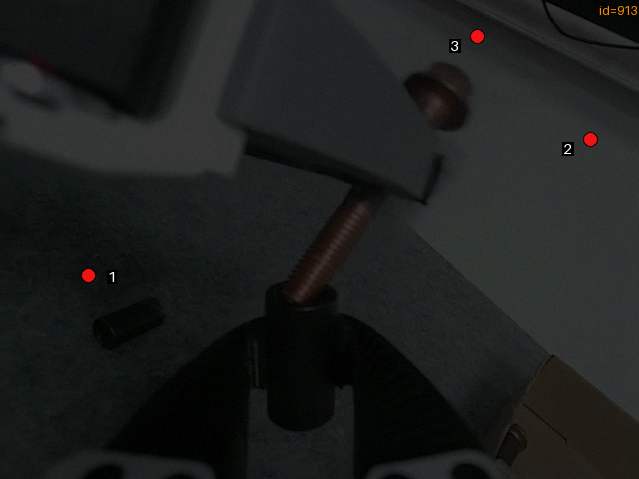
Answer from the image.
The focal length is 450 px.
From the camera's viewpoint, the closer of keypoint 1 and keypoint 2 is keypoint 1.
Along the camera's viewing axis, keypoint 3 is 47.8 cm out.
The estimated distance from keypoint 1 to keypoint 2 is 43.2 cm.
